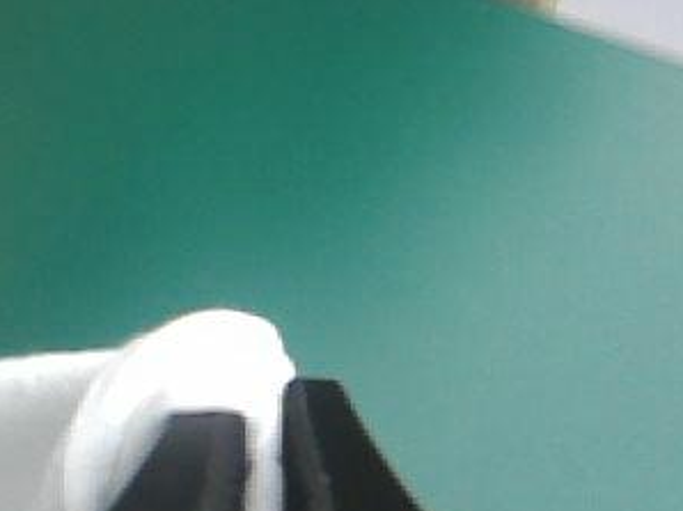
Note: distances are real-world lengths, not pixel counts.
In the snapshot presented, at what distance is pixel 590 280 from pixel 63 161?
0.921 feet

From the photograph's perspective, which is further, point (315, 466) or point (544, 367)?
point (544, 367)

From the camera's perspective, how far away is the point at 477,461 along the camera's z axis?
522mm

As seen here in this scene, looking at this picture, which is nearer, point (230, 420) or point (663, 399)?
point (230, 420)

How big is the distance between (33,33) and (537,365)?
0.340 metres

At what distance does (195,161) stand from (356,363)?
0.146 metres

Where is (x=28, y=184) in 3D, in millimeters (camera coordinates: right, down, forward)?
(-164, -37, 582)

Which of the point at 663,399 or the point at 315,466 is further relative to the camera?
the point at 663,399

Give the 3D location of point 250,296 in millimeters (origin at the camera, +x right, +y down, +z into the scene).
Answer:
(-45, 20, 558)

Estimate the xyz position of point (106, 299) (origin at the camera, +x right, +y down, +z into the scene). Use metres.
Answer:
(-0.114, 0.021, 0.548)

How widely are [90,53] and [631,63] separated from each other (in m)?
0.322

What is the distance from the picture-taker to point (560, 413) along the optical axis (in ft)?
1.779

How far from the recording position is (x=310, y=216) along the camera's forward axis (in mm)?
592

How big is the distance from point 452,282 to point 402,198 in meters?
0.058

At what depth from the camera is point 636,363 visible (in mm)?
563

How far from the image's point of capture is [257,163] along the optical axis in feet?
1.999

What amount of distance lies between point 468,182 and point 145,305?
0.190 meters

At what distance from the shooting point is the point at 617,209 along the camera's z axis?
0.619 meters

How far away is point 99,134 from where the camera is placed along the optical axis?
0.607 meters

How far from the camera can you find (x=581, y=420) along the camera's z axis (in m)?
0.541

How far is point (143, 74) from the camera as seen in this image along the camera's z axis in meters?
0.637
